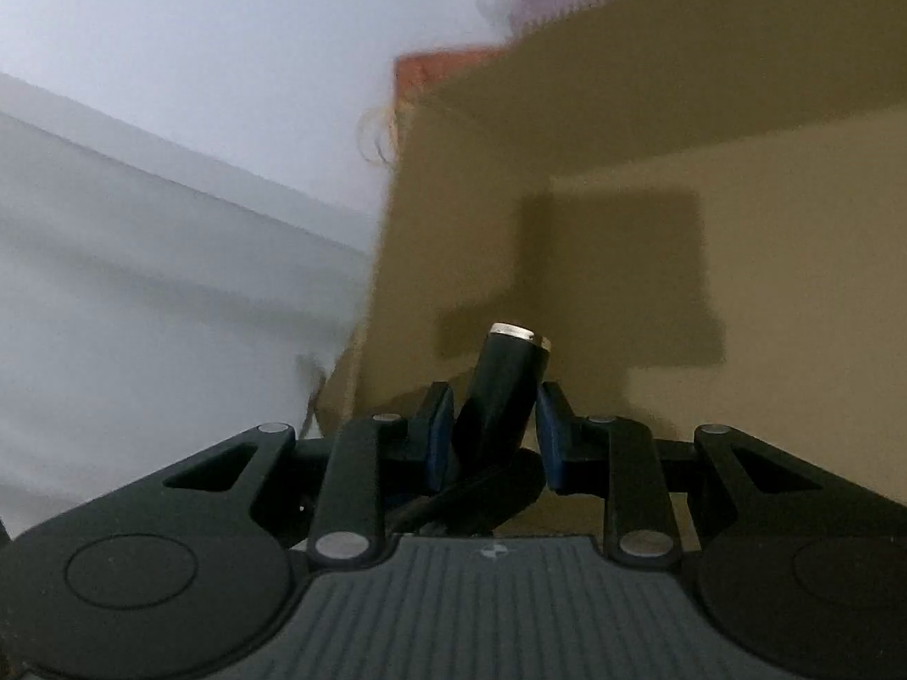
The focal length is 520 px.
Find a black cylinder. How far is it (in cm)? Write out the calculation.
Pixel: (499, 401)
Opposite edges: (473, 474), (524, 328)
Span in the image = √((524 − 473)² + (474 − 328)²) = 155 px
True span ≈ 3.9 cm
Distance = focal length × true span ÷ span in the image = 520 × 3.9 ÷ 155 = 13.1 cm
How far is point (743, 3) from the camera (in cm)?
15.3
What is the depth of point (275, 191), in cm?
77.3
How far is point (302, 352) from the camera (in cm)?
107.4
